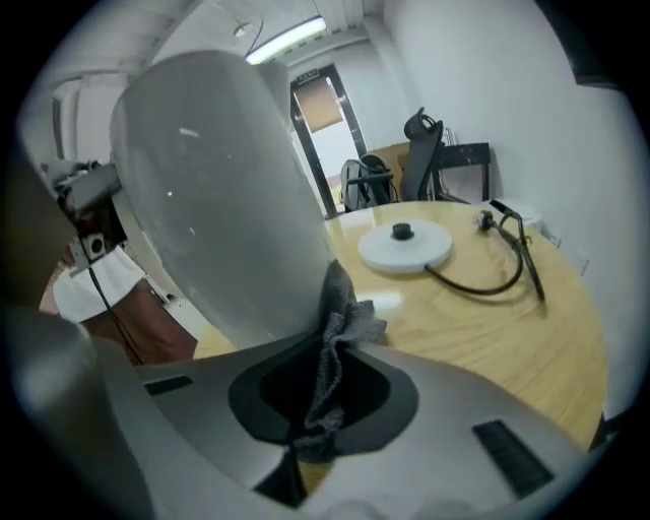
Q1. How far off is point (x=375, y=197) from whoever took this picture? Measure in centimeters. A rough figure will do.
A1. 76 centimeters

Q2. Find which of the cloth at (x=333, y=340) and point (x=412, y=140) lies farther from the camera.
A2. Point (x=412, y=140)

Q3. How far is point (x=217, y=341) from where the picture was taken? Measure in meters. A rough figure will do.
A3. 0.18 meters

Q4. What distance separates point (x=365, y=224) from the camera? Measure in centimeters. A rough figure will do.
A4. 35 centimeters

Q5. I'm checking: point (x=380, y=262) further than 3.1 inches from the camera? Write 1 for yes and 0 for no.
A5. 1

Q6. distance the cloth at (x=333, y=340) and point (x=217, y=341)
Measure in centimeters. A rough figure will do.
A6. 20 centimeters

